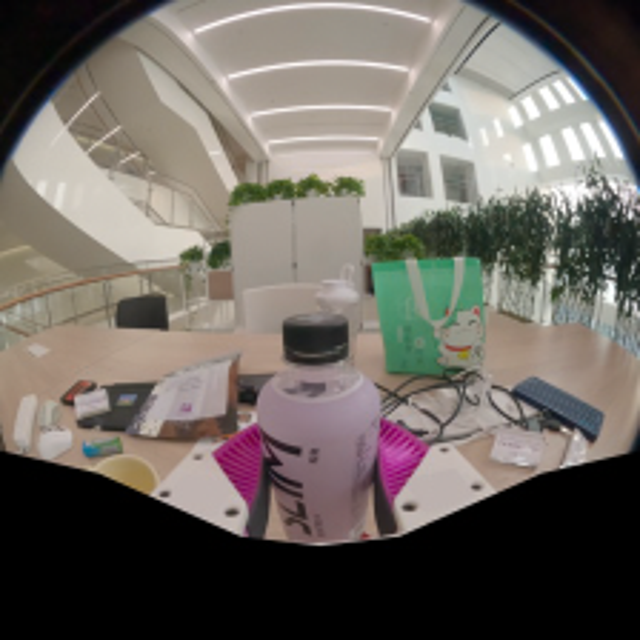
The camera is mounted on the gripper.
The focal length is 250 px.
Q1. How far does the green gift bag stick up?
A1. 24.9 cm

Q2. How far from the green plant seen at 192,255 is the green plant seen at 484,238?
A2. 397.6 cm

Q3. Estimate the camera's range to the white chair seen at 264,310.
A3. 97.2 cm

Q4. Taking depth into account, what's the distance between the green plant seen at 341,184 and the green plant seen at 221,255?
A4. 178.4 cm

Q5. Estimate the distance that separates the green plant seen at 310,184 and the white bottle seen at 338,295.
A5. 276.4 cm

